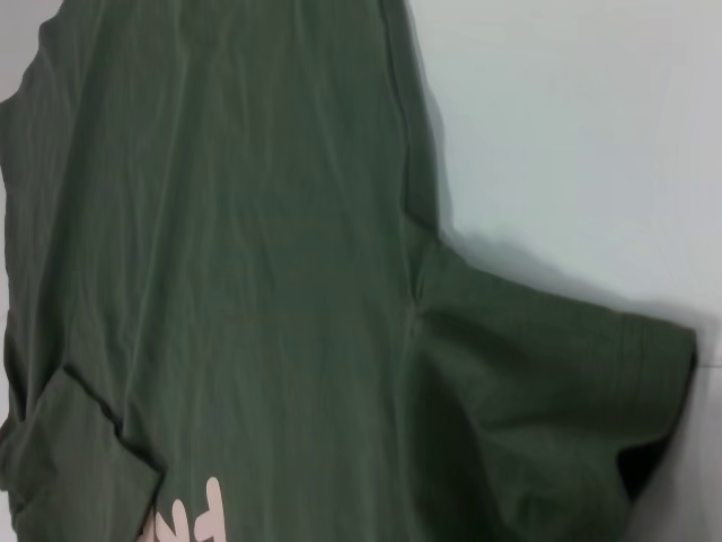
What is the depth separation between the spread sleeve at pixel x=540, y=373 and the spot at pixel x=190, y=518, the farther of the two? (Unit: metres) Approximately 0.153 m
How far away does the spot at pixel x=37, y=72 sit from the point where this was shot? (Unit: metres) Approximately 0.647 m
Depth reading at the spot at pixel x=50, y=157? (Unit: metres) Approximately 0.597 m
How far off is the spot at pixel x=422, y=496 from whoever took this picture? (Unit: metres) Approximately 0.227 m
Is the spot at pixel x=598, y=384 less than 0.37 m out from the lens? Yep
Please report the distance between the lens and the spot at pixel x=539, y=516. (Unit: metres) Approximately 0.204 m
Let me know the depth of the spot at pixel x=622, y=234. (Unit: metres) Approximately 0.204 m
